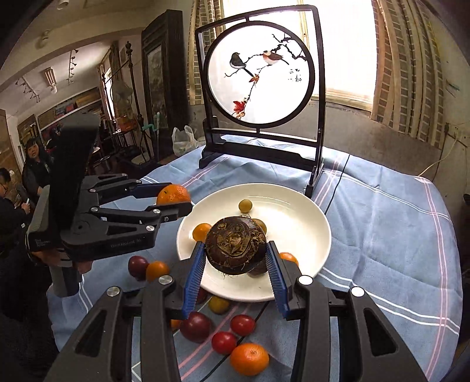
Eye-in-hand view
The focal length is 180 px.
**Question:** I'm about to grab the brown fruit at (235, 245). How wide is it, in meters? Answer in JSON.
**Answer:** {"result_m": 0.041}

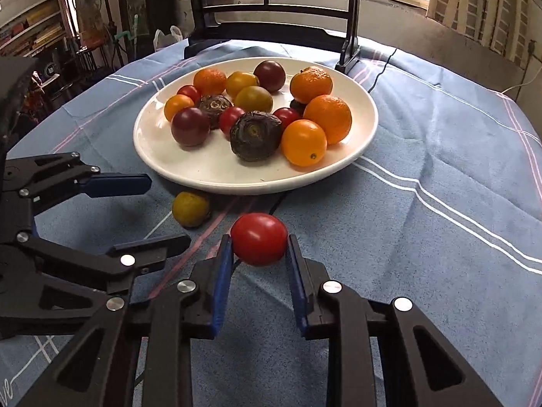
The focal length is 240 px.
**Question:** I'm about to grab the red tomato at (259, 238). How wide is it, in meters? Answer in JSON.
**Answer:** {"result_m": 0.029}

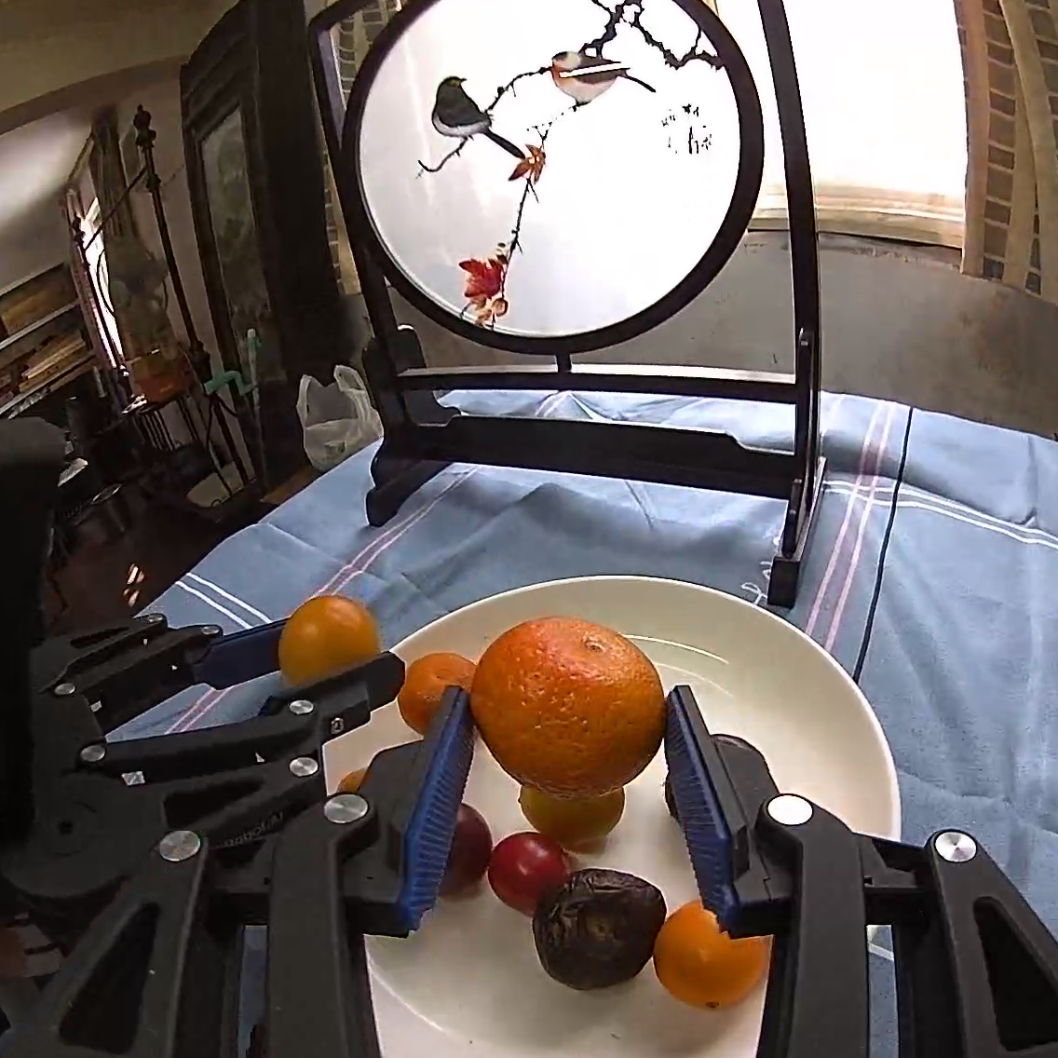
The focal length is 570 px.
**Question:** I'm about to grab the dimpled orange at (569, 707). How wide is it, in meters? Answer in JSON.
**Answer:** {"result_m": 0.039}

